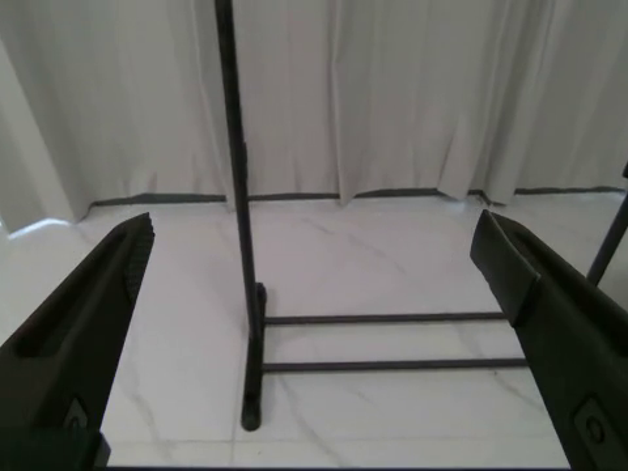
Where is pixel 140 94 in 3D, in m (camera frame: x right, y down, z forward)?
(-0.568, -0.461, 1.352)

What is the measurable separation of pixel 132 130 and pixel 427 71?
3.273ft

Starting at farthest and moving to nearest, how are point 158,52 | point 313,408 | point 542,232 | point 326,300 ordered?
point 542,232, point 158,52, point 326,300, point 313,408

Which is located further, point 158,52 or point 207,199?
point 207,199

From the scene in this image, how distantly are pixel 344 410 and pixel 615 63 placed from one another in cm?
134.7

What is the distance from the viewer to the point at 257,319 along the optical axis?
36.92 inches

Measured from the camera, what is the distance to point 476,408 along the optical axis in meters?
0.90

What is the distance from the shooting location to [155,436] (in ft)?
2.69

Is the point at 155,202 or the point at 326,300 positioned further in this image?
the point at 155,202

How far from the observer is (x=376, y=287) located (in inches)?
47.40

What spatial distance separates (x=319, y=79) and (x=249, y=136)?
302 mm

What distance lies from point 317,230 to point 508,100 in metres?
0.74

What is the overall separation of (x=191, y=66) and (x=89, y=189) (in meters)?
0.59

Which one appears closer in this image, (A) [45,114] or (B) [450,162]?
(A) [45,114]

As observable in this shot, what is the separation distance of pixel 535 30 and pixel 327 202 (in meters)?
0.81

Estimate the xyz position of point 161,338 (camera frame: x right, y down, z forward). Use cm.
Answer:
(-38.0, 25.6, 103.2)

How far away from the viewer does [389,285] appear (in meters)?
1.21

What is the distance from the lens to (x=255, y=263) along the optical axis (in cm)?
128.4

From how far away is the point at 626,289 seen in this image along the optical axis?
121.5cm

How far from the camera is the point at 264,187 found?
5.110ft

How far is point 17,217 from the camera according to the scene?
138.7 centimetres

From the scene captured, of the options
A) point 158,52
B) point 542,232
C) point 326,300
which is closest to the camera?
point 326,300

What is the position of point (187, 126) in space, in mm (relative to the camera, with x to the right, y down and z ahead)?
(-427, -369, 1411)
